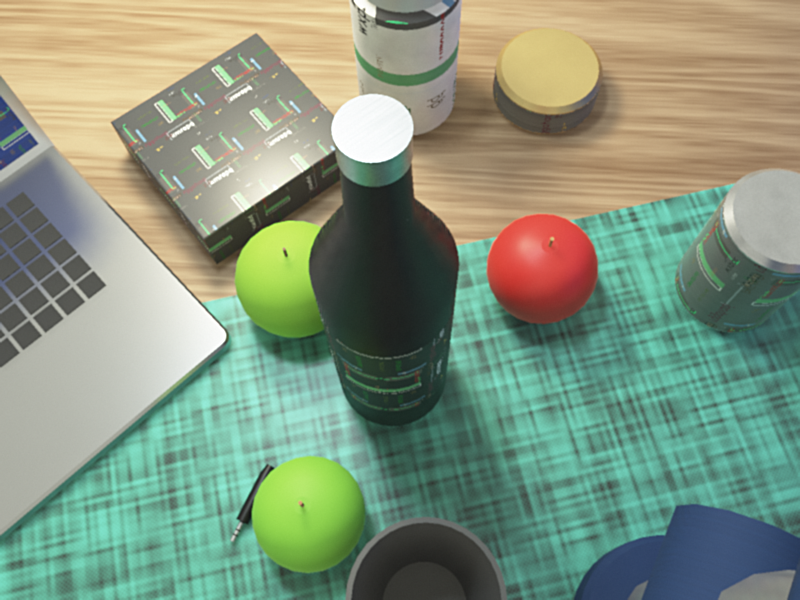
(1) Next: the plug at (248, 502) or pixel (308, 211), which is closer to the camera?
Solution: the plug at (248, 502)
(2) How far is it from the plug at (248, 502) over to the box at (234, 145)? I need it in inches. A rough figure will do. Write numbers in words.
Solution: ten inches
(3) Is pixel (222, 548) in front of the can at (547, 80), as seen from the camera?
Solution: yes
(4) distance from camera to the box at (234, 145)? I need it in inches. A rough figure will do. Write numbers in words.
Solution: twenty-four inches
